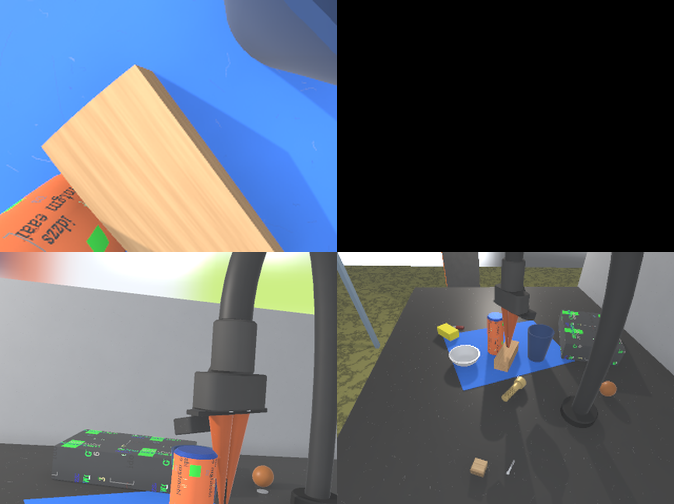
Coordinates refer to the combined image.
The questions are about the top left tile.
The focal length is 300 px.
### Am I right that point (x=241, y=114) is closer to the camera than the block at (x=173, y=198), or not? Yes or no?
No.

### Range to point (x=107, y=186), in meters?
0.105 m.

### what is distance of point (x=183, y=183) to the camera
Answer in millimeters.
102 mm.

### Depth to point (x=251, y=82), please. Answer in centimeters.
13.2 cm.

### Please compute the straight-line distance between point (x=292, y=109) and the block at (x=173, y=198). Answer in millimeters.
71 mm.

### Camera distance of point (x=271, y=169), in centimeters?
13.6 cm.

